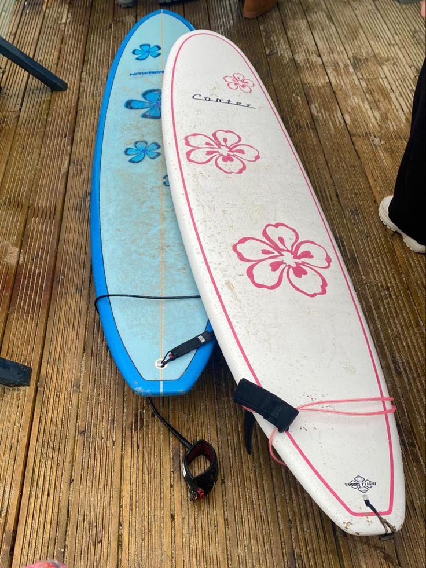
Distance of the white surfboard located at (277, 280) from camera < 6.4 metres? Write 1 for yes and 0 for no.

1

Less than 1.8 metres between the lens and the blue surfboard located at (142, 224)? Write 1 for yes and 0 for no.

0

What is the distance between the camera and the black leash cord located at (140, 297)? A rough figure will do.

That's 2.9 metres.

